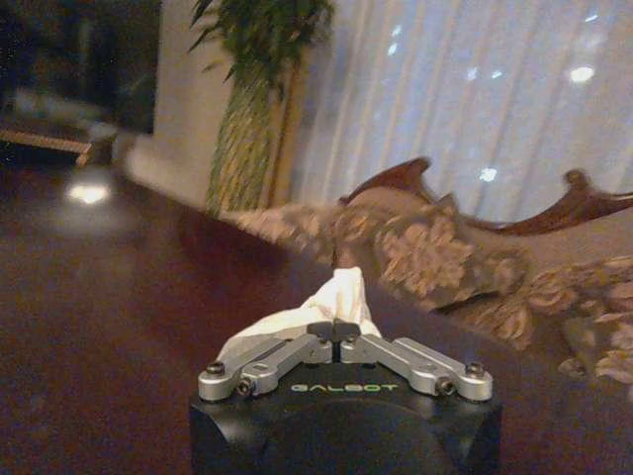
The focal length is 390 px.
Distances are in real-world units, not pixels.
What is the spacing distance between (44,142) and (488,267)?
2.224m

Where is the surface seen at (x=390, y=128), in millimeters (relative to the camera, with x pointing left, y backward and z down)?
(-486, -2404, -697)

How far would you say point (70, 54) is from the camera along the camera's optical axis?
198.1cm

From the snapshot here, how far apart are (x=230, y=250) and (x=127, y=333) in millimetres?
203

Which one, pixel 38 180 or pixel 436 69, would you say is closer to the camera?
pixel 38 180

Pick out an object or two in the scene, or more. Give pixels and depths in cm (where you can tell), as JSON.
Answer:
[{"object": "dark tabletop", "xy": [110, 298], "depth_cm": 31.6}, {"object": "wad", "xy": [334, 298]}]

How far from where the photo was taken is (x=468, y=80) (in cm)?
210.8

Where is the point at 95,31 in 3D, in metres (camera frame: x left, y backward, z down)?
(1.119, -1.981, -1.080)

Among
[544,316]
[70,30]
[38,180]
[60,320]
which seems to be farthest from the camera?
[70,30]

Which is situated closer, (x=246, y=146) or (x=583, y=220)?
(x=583, y=220)

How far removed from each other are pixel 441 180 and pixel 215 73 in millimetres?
1757

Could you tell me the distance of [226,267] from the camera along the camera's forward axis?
1.380ft

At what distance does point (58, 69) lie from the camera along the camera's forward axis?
198.9 centimetres

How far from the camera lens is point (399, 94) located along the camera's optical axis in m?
2.340

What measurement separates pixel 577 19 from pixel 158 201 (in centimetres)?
212.1

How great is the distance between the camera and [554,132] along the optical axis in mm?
1905

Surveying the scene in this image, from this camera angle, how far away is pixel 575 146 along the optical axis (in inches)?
73.32

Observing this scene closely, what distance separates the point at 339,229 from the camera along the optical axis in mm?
1581
